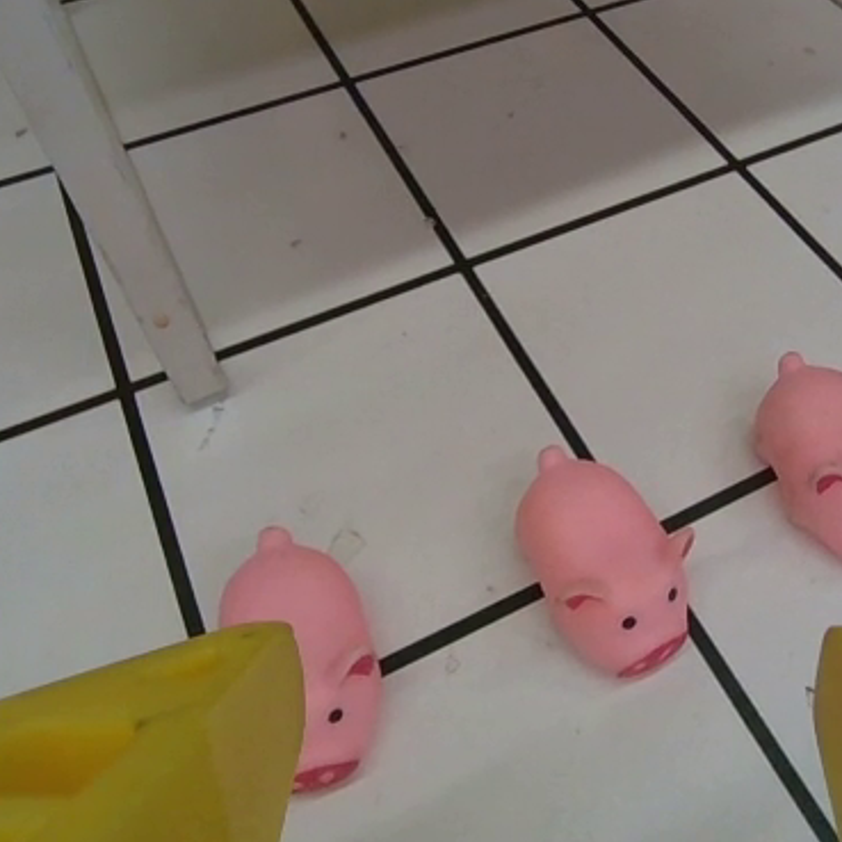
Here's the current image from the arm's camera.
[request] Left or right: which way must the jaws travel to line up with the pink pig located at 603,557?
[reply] right
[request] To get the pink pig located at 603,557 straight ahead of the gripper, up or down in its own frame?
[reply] Down
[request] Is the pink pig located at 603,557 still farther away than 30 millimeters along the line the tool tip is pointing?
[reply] Yep
